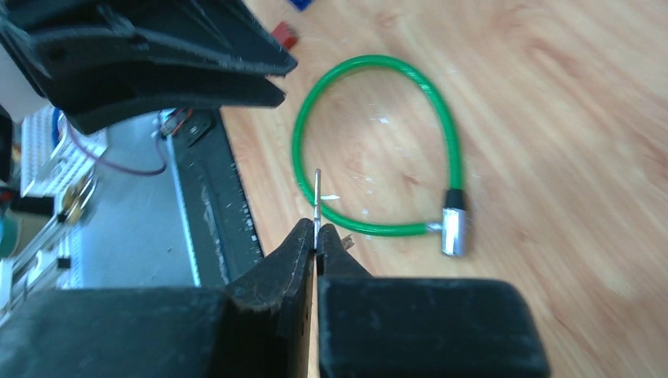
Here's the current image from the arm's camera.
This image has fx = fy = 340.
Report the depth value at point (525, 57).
30.0 centimetres

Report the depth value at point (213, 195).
50.1 centimetres

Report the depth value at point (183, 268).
50.3 centimetres

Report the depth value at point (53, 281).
73.4 centimetres

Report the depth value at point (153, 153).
61.9 centimetres

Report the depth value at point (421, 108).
34.6 centimetres

